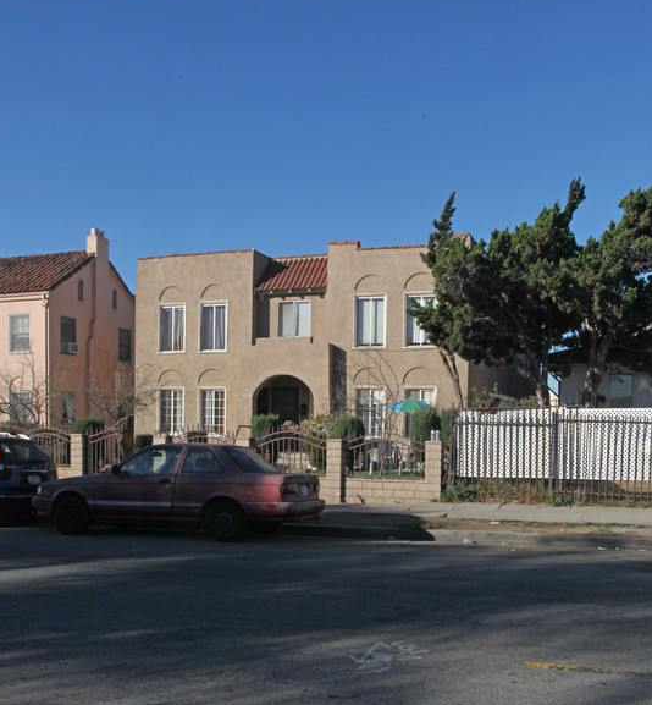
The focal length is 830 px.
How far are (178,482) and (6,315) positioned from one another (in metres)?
21.2

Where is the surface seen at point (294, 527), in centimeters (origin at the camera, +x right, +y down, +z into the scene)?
(-52, 290, 1373)

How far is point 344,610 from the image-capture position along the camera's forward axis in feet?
24.6

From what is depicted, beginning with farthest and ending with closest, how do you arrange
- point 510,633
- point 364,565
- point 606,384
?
point 606,384, point 364,565, point 510,633

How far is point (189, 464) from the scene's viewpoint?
12.3 m

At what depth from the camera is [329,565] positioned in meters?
9.97

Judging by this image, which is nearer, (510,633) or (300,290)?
(510,633)

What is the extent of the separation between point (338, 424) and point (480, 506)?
264 inches

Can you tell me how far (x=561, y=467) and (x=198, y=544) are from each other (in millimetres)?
7357

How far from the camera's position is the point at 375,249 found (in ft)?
84.3

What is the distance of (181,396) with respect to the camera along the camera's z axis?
28.0 m

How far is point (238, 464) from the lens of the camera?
12.2 m

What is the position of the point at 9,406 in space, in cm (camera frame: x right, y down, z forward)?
(-968, 164, 2508)

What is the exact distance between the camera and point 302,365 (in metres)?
25.8

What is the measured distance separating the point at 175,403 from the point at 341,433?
8666mm

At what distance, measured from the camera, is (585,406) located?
1938 centimetres

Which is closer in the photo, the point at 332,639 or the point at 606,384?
the point at 332,639

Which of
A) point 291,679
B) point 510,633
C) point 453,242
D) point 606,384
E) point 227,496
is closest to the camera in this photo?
point 291,679

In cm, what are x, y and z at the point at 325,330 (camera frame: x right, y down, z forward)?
(-2, -70, 2632)

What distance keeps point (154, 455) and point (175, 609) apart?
536 centimetres

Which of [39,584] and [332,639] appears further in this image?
[39,584]

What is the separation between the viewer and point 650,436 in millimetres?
15192

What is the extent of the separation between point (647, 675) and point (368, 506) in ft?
33.5
